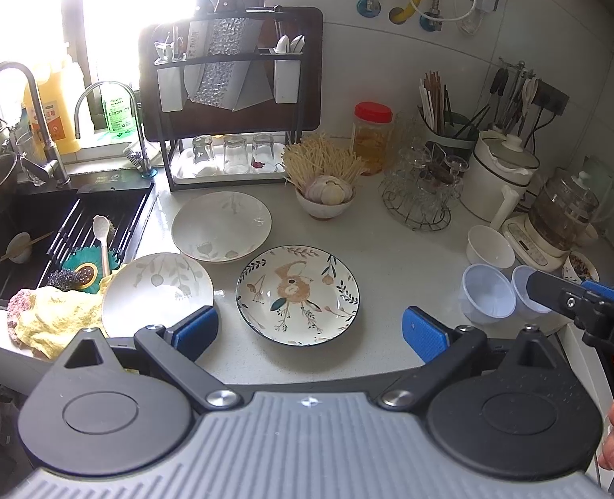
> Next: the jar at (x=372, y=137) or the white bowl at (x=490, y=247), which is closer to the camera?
The white bowl
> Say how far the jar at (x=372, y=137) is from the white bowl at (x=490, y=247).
About 38.2 centimeters
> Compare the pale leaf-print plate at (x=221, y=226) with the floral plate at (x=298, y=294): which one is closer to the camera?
The floral plate
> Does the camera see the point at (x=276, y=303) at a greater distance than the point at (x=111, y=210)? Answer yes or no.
No
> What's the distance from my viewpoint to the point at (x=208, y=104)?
About 51.8 centimeters
